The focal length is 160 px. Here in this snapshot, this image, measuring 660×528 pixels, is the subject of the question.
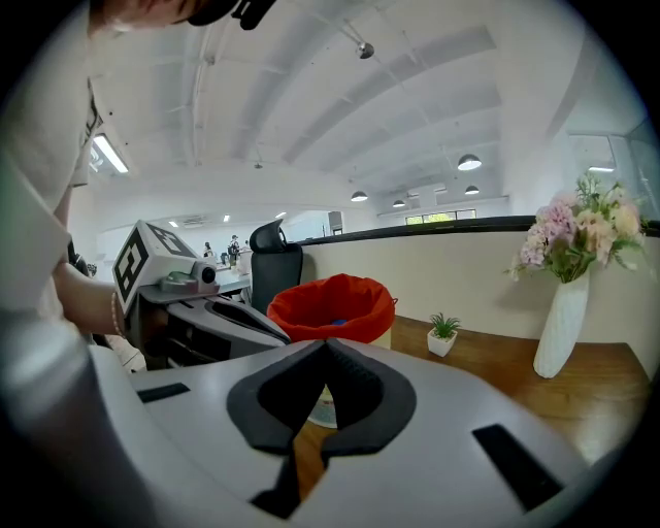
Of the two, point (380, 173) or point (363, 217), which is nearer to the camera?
point (380, 173)

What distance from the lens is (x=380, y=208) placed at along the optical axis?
5.94m

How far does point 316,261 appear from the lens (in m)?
0.77

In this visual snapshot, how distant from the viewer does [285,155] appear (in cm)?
364.4

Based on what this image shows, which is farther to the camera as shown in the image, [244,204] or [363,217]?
[363,217]

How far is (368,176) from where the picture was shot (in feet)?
16.28

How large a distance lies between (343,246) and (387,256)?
0.19m

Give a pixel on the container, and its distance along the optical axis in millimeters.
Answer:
[333, 308], 303 millimeters

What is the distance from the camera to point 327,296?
0.971ft

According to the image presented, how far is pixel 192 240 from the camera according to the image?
416.6cm

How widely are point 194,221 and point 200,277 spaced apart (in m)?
5.91

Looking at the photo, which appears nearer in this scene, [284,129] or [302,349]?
[302,349]

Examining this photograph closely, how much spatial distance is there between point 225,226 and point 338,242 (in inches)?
213.40

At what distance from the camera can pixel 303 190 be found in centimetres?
465.4

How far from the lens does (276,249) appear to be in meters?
0.79

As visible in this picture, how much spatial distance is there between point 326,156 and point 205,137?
302.7 cm

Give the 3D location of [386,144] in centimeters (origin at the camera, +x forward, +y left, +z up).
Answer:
(331.1, -149.0, 297.7)

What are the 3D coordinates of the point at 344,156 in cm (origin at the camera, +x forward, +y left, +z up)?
(390.8, -47.8, 296.5)
